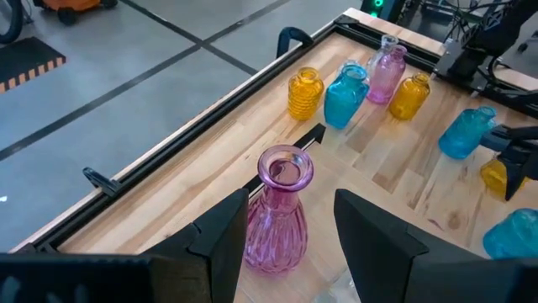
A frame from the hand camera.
1. Reading the image line by line, starting at the top like a page of text, which of the flared lip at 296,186 or the amber-yellow vase at 305,93 comes later?
the flared lip
2. Which would be less likely to stick out past the edges of a small coaster if placed on it, the amber-yellow vase at 305,93 or the flared lip?
the flared lip
3. If both were moved onto an empty tray, which would take up less of its surface, the amber-yellow vase at 305,93 or the flared lip?
the flared lip
4. Would the camera flash's light be weaker by the time it reached the amber-yellow vase at 305,93 than at the flared lip?
yes
5. Pulled directly away from the camera, would the amber-yellow vase at 305,93 lead the way ahead of the tall pink ribbed vase at 277,236?
yes
6. In a coordinate system for this image where y increases upward, would the tall pink ribbed vase at 277,236 get a higher y value than the flared lip?
no
